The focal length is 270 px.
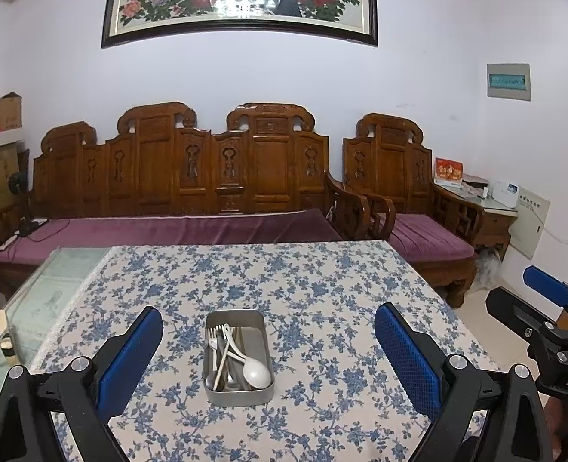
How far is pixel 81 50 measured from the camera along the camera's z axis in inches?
41.91

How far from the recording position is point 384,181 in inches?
65.06

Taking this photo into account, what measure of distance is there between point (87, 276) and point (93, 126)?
1.222 metres

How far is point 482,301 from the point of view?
140.8cm

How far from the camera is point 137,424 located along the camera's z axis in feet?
1.015

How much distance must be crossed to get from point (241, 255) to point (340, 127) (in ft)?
3.712

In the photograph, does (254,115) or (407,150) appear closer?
(254,115)

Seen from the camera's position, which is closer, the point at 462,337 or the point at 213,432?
the point at 213,432

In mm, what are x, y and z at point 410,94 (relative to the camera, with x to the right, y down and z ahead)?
(899, -947, 1522)

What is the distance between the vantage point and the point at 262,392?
1.231ft

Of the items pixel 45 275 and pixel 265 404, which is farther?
pixel 45 275

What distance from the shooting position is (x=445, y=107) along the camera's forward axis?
1569 mm

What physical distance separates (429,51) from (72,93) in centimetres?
254.5

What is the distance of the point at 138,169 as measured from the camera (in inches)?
55.40

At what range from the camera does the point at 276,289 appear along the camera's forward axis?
718 mm

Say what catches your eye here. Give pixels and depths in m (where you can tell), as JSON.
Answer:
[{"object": "blue-flowered cloth", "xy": [313, 284], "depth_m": 0.742}, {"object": "armchair", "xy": [407, 181], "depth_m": 1.663}, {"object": "white plastic spoon", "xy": [256, 371], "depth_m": 0.422}, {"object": "carved wooden sofa", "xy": [184, 181], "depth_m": 1.466}, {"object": "glass tabletop strip", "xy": [55, 284]}, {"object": "white fork", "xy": [213, 343], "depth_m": 0.501}]

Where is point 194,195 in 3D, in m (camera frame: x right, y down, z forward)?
(-0.521, -0.207, 1.486)

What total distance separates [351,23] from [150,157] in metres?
1.548
